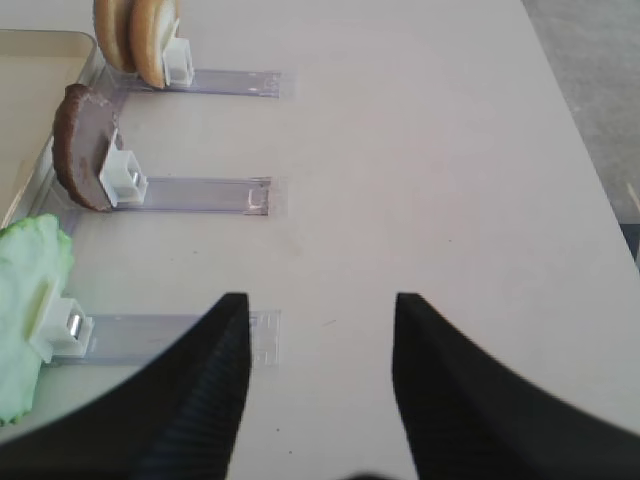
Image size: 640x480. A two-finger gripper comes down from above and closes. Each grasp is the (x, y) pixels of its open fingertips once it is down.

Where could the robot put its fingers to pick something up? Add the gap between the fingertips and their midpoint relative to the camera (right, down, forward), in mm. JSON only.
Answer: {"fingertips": [[42, 134], [125, 136]], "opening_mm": 57, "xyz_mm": [-169, -63, 349]}

